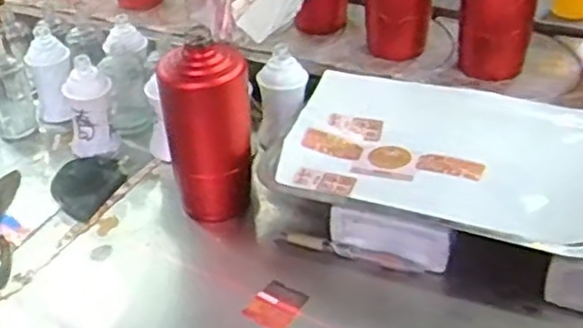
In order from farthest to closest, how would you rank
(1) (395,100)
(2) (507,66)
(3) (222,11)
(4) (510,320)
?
(2) (507,66)
(1) (395,100)
(3) (222,11)
(4) (510,320)

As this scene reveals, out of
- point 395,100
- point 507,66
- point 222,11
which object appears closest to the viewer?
point 222,11

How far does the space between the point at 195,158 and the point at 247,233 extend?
0.09 m

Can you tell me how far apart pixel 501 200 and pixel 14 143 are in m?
0.57

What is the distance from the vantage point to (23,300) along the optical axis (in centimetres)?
62.5

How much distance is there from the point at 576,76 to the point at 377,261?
395 mm

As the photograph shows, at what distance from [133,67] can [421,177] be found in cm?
39.3

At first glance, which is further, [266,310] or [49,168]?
[49,168]

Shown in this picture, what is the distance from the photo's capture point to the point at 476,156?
71.9 centimetres

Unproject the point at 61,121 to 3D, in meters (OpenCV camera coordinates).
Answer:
(-0.297, -0.054, 0.878)

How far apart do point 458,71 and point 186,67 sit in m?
0.41

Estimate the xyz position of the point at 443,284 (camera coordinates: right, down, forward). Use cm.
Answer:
(13.2, 10.6, 64.8)

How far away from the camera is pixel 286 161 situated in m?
0.70

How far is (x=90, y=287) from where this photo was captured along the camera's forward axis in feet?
2.11

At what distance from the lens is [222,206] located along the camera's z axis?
0.72 m

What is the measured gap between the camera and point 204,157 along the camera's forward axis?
68.9 cm

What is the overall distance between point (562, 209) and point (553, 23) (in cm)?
38.9

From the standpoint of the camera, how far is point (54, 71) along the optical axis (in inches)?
33.58

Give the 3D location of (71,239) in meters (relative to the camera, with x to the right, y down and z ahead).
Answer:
(-0.223, 0.077, 0.697)

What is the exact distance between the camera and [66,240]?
2.277 feet

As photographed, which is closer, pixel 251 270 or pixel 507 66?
pixel 251 270

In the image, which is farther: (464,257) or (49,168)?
(49,168)

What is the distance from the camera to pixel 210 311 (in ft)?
2.03
